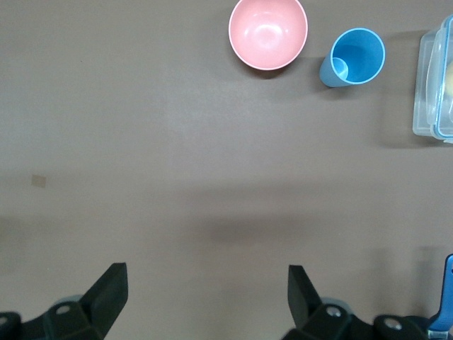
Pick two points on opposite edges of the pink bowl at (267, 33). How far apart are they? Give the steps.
True size ≈ 13.6 cm
Edge pixels: (228, 35), (307, 35)
Size in the image = 307 - 228 = 79 px
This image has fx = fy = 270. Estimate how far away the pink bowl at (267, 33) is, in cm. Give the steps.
Distance from the camera = focal length * true size / size in the image = 270 * 13.6 / 79 = 46.5 cm
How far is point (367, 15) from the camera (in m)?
0.507
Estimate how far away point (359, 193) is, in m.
0.545
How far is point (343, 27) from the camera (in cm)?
51.1
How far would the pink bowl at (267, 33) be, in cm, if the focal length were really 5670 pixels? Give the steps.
Distance from the camera = focal length * true size / size in the image = 5670 * 13.6 / 79 = 976.1 cm
